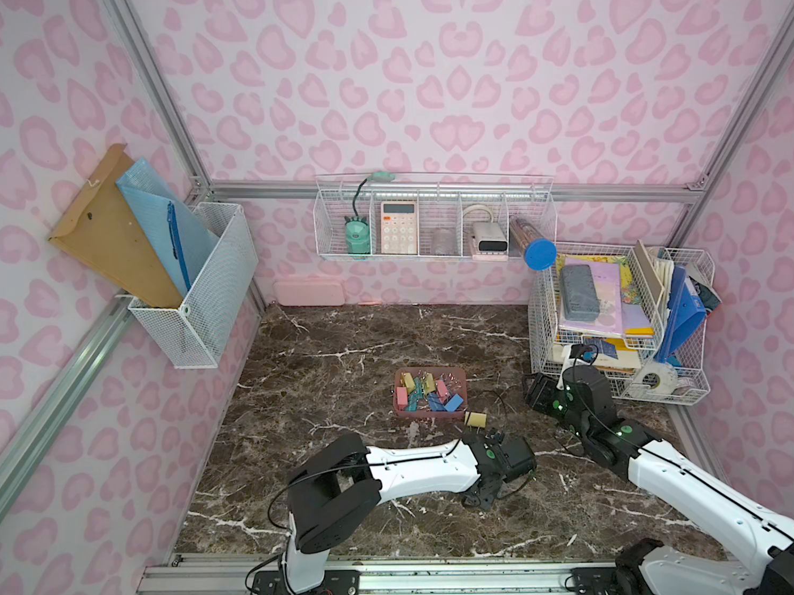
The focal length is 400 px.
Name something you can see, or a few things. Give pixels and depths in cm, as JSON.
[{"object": "pink binder clip", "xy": [444, 395], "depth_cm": 97.3}, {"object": "pink plastic storage box", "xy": [398, 412], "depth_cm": 98.5}, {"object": "stack of coloured papers", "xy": [622, 311], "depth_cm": 90.7}, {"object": "pink box lid", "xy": [286, 293], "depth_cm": 120.6}, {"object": "green desk lamp gadget", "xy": [357, 230], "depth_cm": 92.0}, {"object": "grey pencil case", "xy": [580, 298], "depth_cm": 89.1}]
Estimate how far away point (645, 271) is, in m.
0.95
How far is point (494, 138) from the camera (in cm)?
90.0
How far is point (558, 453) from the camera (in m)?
0.92
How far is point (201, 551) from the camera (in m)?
0.80
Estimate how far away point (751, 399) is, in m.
0.88
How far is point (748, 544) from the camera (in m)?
0.43
